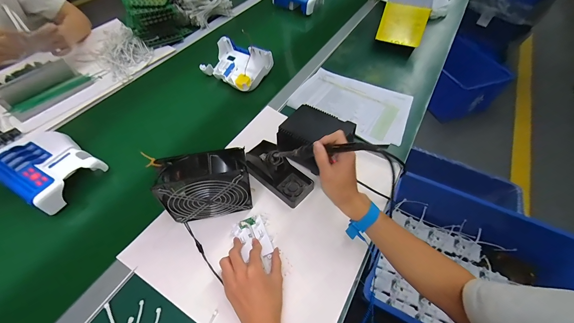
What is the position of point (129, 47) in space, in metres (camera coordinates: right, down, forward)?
(-0.499, -0.361, 0.812)

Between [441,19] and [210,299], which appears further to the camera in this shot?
[441,19]

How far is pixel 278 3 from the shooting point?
1045 millimetres

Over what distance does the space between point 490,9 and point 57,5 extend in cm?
204.6

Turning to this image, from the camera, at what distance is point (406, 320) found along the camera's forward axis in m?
0.557

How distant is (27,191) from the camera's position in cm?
47.0

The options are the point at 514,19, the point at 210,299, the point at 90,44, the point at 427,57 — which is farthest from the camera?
the point at 514,19

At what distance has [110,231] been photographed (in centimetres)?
59.8

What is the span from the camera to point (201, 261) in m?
0.463

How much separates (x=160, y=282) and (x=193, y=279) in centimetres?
5.5

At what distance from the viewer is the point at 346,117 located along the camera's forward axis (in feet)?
2.300

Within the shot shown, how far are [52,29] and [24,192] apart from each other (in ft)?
1.587

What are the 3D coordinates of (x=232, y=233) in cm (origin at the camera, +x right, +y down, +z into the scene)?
(-10.5, 13.8, 49.0)

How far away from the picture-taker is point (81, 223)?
0.570 metres

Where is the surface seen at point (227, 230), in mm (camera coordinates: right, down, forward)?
(-118, 138, 508)

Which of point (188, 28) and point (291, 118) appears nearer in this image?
point (291, 118)

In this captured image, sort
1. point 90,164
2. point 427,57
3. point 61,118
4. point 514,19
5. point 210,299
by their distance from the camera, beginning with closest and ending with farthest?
point 210,299 → point 90,164 → point 61,118 → point 427,57 → point 514,19

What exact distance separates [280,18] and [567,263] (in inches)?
49.39

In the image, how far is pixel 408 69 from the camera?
0.861 m

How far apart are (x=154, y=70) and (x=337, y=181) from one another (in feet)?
2.323

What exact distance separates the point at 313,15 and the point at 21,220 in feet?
3.636

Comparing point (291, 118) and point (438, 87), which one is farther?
point (438, 87)

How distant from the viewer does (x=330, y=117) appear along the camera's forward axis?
1.920 ft
